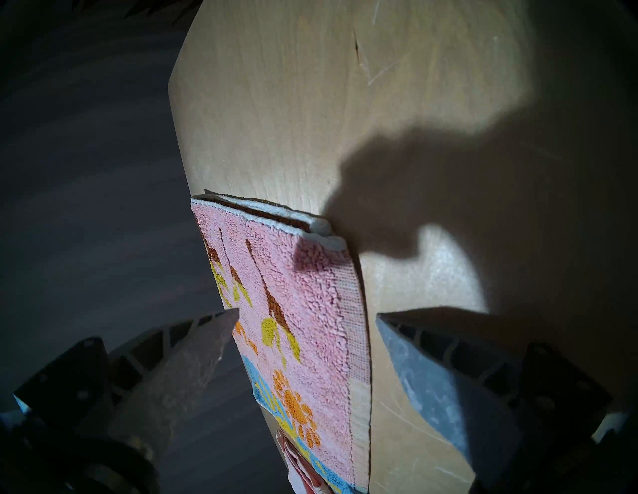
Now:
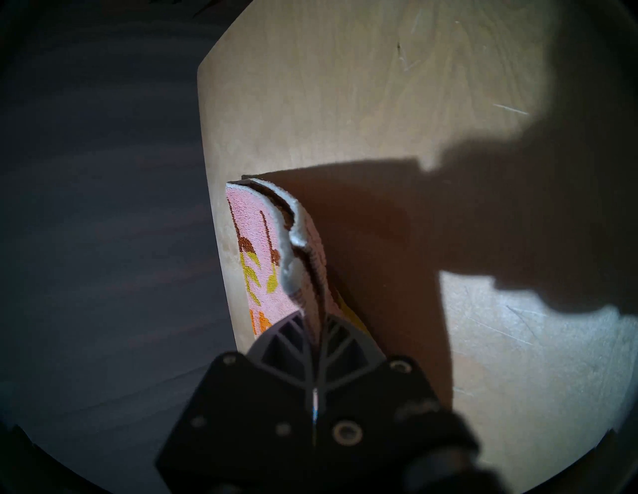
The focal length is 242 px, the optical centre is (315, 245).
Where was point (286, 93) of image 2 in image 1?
[240, 117]
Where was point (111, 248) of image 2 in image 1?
[115, 271]
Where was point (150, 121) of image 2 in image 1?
[139, 139]
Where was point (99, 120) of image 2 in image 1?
[88, 146]
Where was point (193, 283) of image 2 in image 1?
[202, 297]
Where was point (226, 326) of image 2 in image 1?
hidden
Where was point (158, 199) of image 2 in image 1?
[157, 217]
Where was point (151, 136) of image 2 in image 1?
[142, 155]
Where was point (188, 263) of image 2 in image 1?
[194, 278]
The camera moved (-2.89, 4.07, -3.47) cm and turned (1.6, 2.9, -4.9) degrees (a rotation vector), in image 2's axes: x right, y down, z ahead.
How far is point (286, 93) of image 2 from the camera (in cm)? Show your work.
Match in image 1: (240, 117)
Lens distortion: too large to triangulate
Depth by eye: about 20.2 cm
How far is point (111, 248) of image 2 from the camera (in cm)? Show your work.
Match in image 1: (115, 271)
Lens distortion: too large to triangulate
Depth by eye: about 76.6 cm
